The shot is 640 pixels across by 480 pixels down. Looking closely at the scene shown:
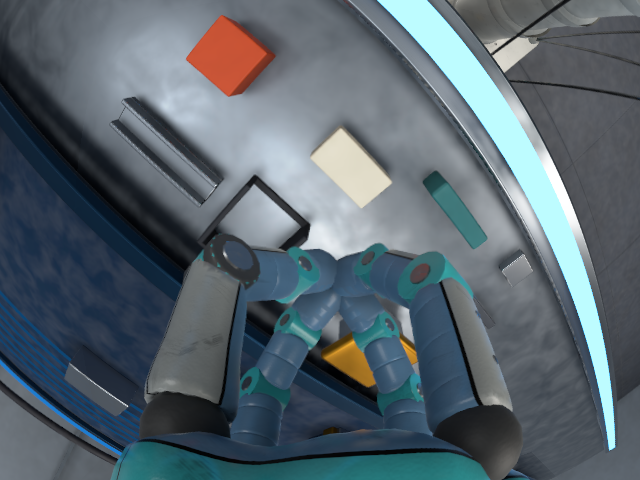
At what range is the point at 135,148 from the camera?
0.906 feet

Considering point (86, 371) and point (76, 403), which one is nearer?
point (86, 371)

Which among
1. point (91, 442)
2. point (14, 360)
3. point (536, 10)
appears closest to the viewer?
point (536, 10)

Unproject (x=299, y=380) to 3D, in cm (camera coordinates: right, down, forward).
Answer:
(-2.6, 17.8, 37.0)

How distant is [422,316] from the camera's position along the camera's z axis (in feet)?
0.206

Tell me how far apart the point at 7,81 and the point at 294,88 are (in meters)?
0.437

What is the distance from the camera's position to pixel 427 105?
0.262 m

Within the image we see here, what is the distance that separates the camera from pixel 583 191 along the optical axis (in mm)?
1123

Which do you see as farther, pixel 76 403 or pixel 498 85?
pixel 76 403

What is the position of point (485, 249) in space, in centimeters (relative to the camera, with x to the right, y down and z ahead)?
(19.3, 1.1, 33.1)

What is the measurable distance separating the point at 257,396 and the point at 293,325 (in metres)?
0.029

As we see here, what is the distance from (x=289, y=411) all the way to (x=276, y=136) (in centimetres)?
40.3

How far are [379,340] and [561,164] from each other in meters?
1.481

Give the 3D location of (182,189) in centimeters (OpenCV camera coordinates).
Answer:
(-14.0, -5.2, 29.7)

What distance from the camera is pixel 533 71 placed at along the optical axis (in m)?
0.912

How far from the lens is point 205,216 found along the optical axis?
0.335 meters

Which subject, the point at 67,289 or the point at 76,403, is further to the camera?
the point at 76,403

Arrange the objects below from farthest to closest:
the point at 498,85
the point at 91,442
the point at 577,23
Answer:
1. the point at 91,442
2. the point at 577,23
3. the point at 498,85

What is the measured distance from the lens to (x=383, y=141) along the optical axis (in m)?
0.283

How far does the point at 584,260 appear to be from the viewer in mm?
300

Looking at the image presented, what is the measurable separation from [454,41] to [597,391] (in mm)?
778

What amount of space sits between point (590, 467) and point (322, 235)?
4.324 metres

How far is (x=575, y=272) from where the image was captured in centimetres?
29.8
